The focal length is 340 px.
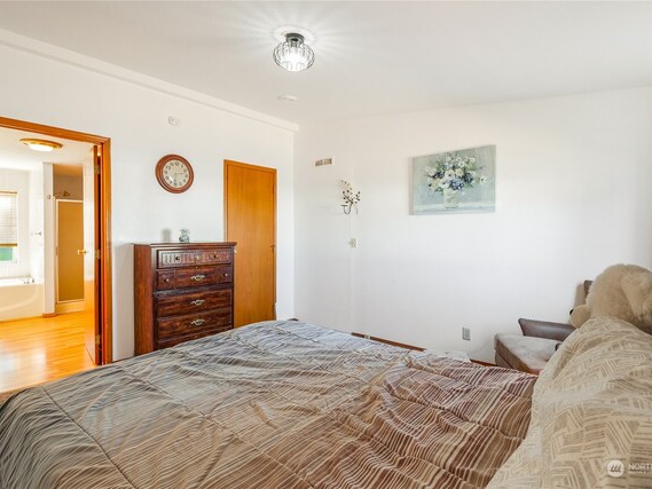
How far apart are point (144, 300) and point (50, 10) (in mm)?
2126

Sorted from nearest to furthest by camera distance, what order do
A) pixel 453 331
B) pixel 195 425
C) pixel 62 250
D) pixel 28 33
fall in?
pixel 195 425, pixel 28 33, pixel 453 331, pixel 62 250

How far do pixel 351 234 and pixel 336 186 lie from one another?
64 centimetres

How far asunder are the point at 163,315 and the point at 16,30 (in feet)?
7.50

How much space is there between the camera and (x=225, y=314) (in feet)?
10.7

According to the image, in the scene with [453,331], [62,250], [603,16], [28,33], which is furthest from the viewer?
[62,250]

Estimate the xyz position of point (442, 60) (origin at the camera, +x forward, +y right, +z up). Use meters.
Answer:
(2.54, 0.88, 1.39)

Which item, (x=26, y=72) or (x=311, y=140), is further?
(x=311, y=140)

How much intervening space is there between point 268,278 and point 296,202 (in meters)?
1.11

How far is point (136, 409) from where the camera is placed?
1.12 metres

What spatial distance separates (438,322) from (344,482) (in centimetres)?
299

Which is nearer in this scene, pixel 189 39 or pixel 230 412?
pixel 230 412

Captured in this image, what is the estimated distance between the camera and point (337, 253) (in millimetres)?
4243

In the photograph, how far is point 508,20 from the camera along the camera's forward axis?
2.03 metres

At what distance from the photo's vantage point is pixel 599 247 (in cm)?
283

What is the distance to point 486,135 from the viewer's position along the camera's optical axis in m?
3.26

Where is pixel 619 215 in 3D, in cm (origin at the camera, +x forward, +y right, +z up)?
(277, 240, 24)

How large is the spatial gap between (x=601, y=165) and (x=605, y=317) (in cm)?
237

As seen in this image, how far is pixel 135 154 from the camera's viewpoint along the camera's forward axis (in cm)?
313

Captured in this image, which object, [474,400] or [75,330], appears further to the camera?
[75,330]

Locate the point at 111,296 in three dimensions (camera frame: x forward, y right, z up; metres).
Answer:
(3.02, -1.92, -0.46)

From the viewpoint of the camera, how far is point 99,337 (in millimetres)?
3031

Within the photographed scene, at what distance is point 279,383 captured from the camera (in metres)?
1.35
